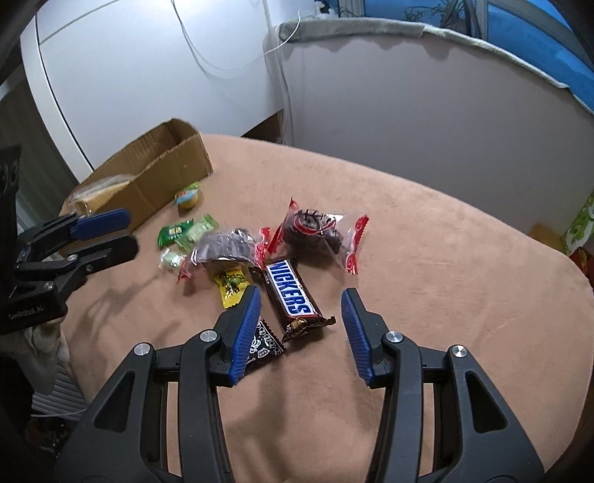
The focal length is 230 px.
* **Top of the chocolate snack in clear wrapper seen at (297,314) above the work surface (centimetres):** 1.9
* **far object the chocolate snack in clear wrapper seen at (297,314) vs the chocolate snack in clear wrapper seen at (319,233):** chocolate snack in clear wrapper seen at (319,233)
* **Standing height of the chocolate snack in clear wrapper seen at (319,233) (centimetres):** 3.3
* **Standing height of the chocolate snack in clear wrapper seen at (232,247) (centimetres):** 2.8
